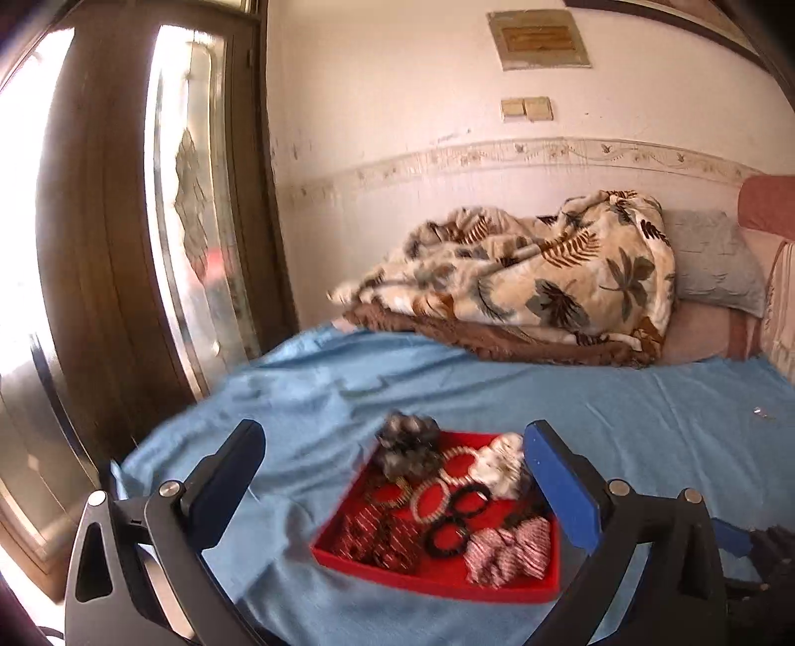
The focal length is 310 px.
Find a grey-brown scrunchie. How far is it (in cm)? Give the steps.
Position in the image: (410, 445)
Edge pixels: (379, 446), (439, 445)
Size in the image = √((439 − 379)² + (446 − 445)²) = 60 px
Actual size ≈ 8.0 cm
Distance from the camera = focal length × actual size ÷ size in the image = 310 × 8.0 ÷ 60 = 41.3 cm
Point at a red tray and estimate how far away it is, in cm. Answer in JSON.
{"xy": [343, 549], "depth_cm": 23.9}
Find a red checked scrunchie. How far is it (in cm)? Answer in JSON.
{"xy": [507, 549], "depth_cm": 21.9}
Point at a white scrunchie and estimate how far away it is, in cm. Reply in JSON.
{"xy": [500, 465], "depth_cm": 33.5}
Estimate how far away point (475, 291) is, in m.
0.686
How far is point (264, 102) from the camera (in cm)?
100.2
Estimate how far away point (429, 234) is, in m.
0.955
